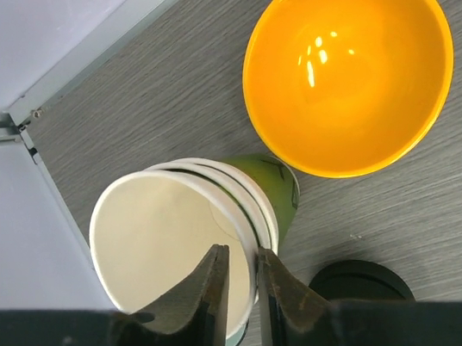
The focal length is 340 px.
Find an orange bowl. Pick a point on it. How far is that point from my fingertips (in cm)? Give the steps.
Where the fingertips would meet: pixel (242, 249), depth ≈ 14.9 cm
Orange bowl: pixel (347, 77), depth ≈ 21.9 cm
Ahead = object depth - fingertip depth = 21.9 - 14.9 = 7.0 cm
Right of the fingertips ≈ 6.7 cm
Down from the fingertips ≈ -10.3 cm
Total distance = √(ahead² + right² + down²) = √(7.0² + 6.7² + (-10.3)²) = 14.1 cm
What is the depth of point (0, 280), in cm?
36.1
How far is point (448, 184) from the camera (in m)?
0.23
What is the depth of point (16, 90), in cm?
36.6
